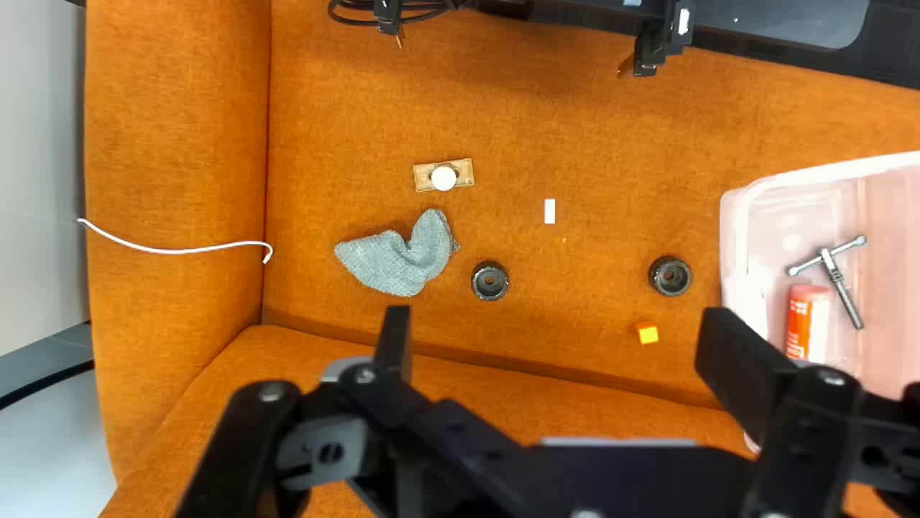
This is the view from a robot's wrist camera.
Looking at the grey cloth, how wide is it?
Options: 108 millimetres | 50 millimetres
108 millimetres
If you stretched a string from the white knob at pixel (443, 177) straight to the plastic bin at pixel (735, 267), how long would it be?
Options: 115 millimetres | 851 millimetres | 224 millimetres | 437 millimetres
437 millimetres
